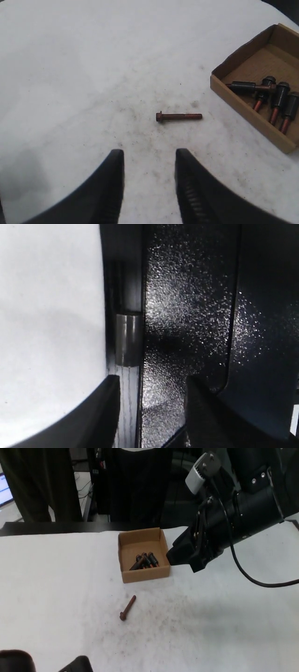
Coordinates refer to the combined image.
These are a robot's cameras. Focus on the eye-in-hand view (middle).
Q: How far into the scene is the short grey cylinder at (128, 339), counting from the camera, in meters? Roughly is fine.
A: 0.15 meters
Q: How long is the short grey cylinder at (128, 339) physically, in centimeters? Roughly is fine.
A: 3 centimeters
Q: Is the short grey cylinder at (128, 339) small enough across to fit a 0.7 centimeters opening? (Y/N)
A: N
